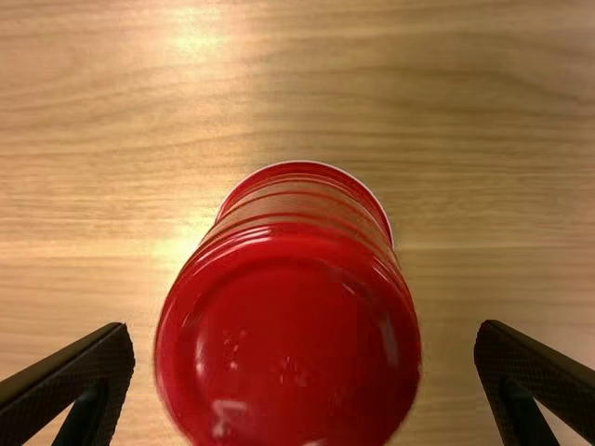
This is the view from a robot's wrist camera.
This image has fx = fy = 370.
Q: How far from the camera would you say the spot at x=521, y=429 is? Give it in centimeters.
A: around 7 centimeters
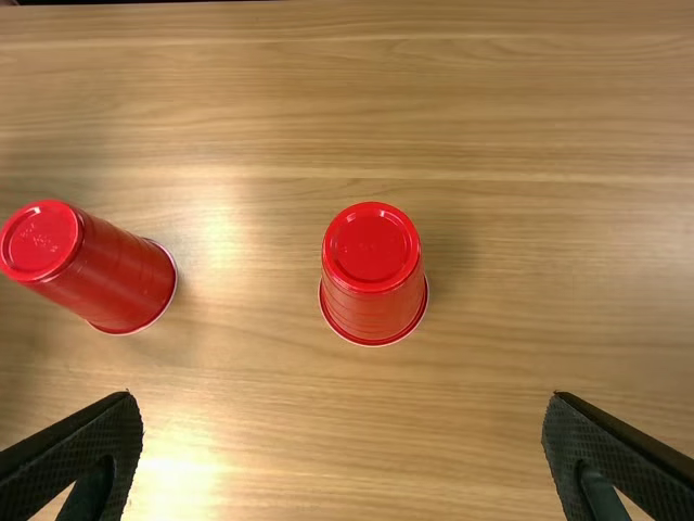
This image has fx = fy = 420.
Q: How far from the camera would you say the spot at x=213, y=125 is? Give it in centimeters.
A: around 45 centimeters
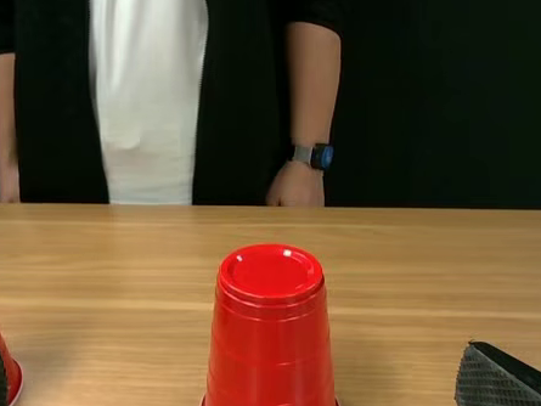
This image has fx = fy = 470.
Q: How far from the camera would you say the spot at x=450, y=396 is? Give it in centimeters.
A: around 34 centimeters
